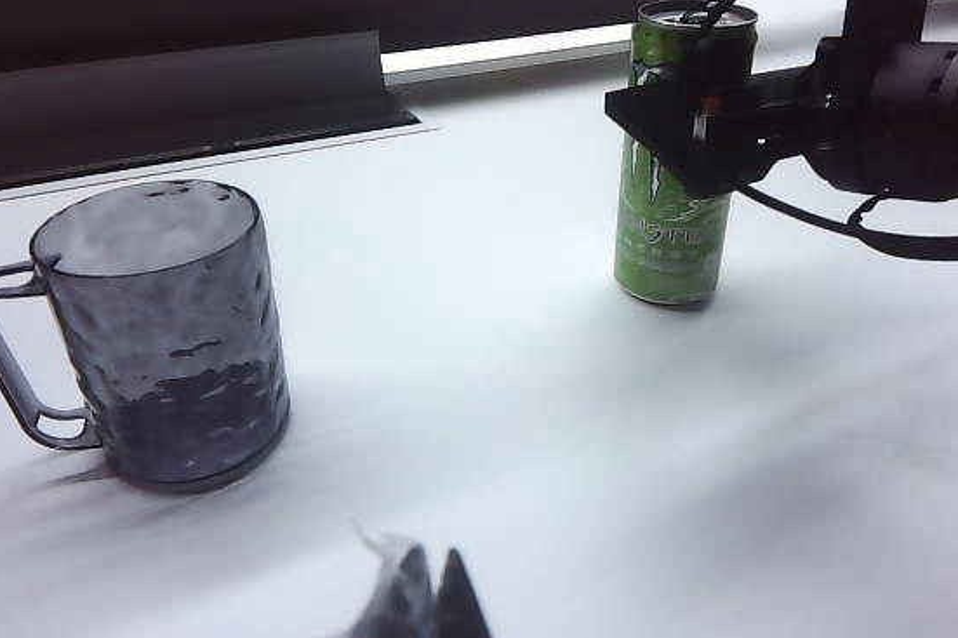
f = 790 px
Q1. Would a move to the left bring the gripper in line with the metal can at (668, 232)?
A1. no

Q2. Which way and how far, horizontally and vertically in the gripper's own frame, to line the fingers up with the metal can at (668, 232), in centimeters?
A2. Go 8.7 centimeters right and 9.6 centimeters down.

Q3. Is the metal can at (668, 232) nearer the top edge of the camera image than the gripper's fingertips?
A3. Yes.

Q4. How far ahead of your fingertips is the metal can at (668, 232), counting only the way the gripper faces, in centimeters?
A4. Around 28.6 centimeters to go.

